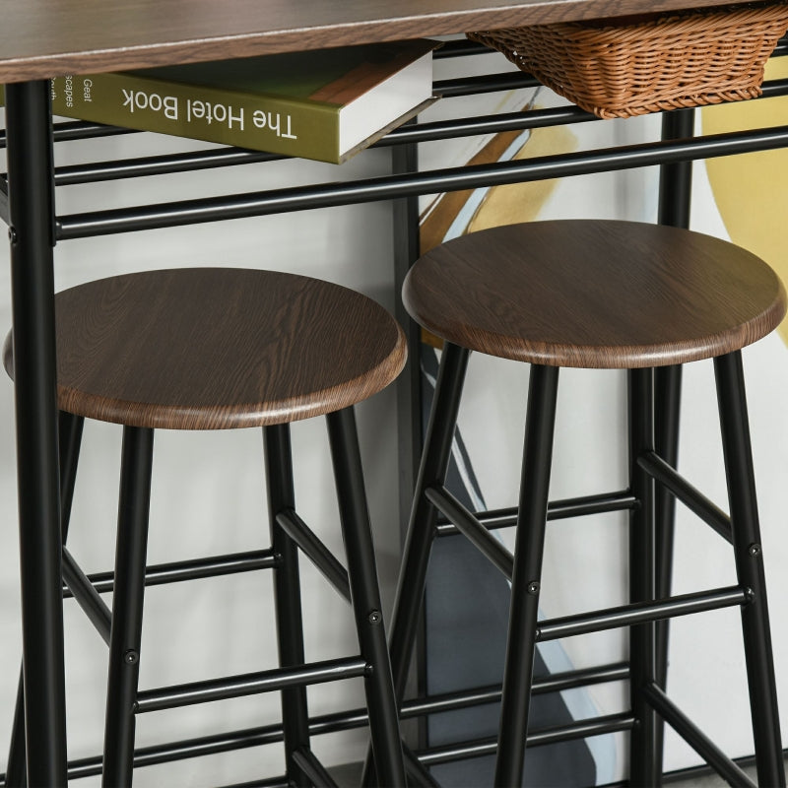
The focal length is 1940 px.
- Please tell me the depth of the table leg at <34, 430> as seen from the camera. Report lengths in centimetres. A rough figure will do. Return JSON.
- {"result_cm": 144}
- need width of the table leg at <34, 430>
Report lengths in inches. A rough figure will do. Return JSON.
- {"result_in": 1}
